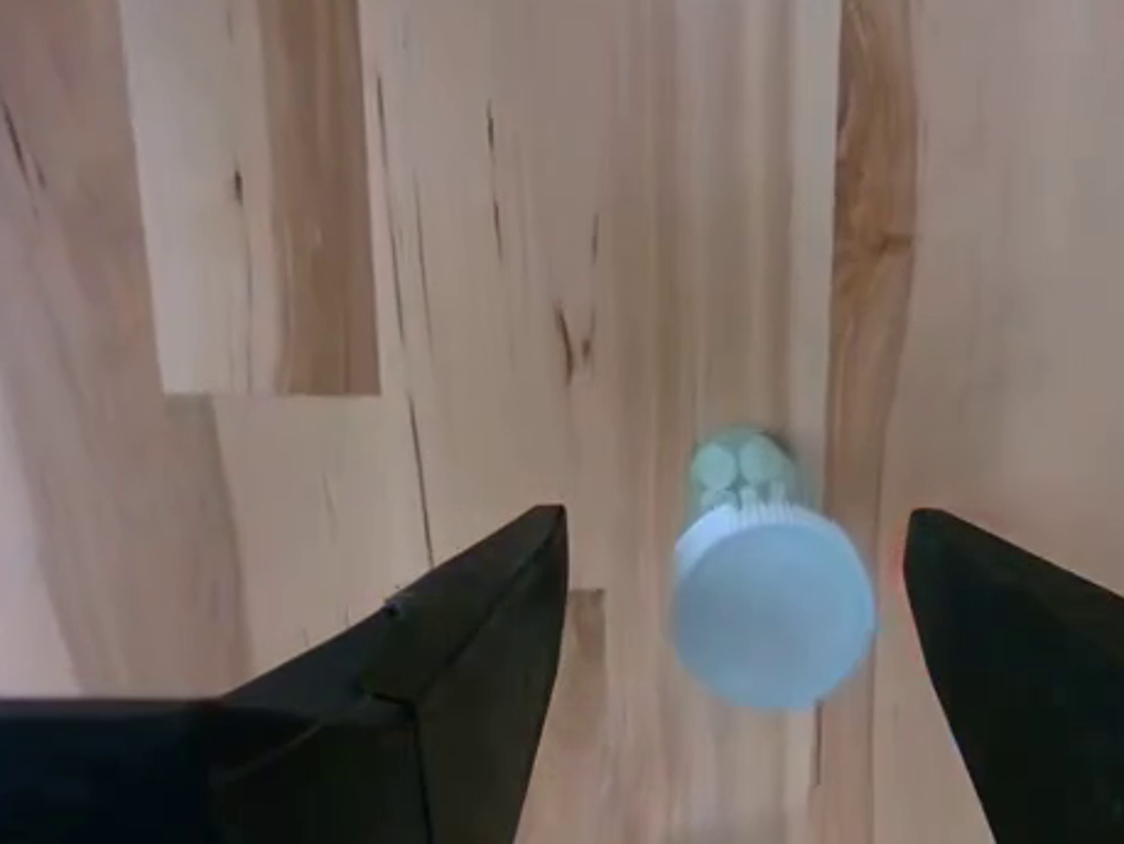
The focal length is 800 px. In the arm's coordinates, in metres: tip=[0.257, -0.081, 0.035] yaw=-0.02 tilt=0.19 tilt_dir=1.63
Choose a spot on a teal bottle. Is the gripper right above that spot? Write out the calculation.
Teal bottle: pixel (771, 577)
Going straight down, the gripper lands at: (753, 546)
Offset right in the image ≈ 0.002 m
Offset up in the image ≈ -0.002 m
Image right, in the arm's axes = (cos(yaw), sin(yaw)) = (cos(-0.02), sin(-0.02)) = (1.000, -0.020)
Image up, in the arm's axes = (-sin(yaw), cos(yaw)) = (0.020, 1.000)
Move = offset right · image right + offset up · image up = 0.002 · (1.000, -0.020) + (-0.002) · (0.020, 1.000) = (0.002, -0.002) m
Goal = tip + move = (0.257, -0.081) + (0.002, -0.002) = (0.259, -0.083) m
Distance to move = √(0.002² + (-0.002)²) = 0.003 m
Lined up (within 0.02 m)? 0.003 < 0.02, so yes
